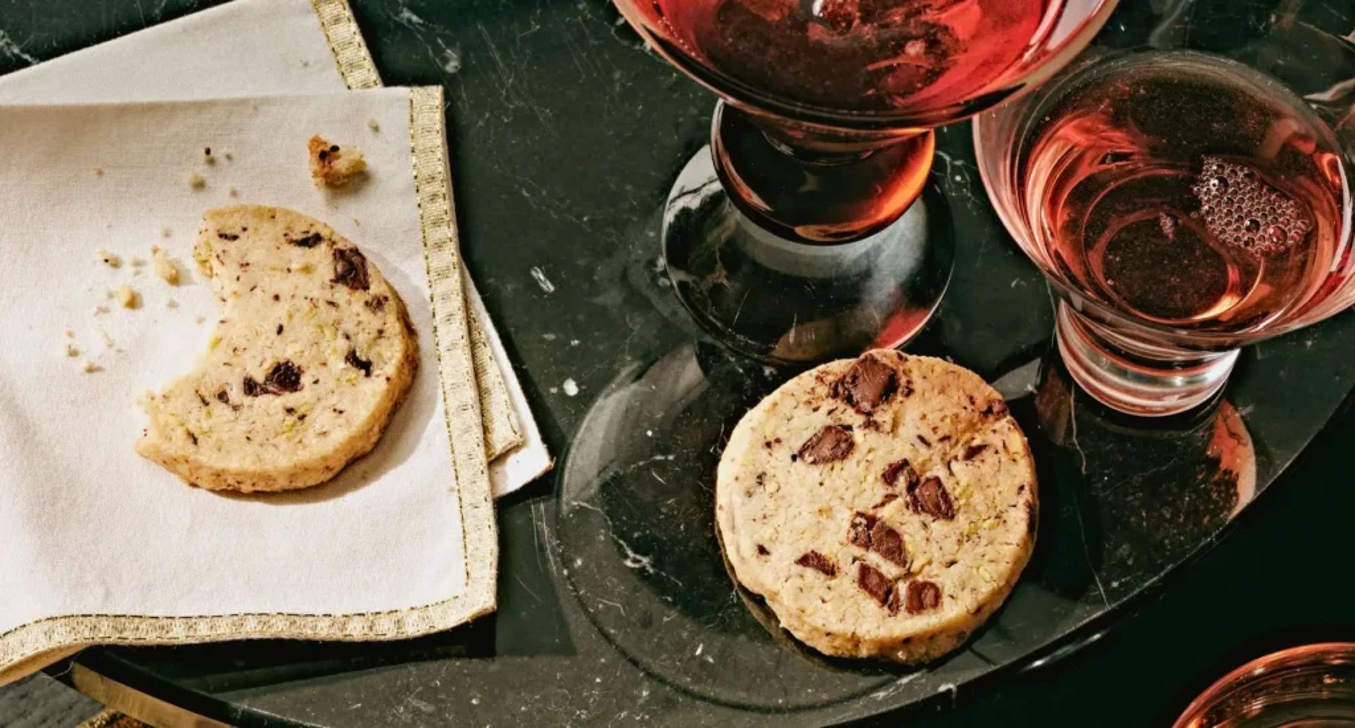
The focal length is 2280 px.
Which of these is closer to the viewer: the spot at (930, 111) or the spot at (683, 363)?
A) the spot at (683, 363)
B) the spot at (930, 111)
B
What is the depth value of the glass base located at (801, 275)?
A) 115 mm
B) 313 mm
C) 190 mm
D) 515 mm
D
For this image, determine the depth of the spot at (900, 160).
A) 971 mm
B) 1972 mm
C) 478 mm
C
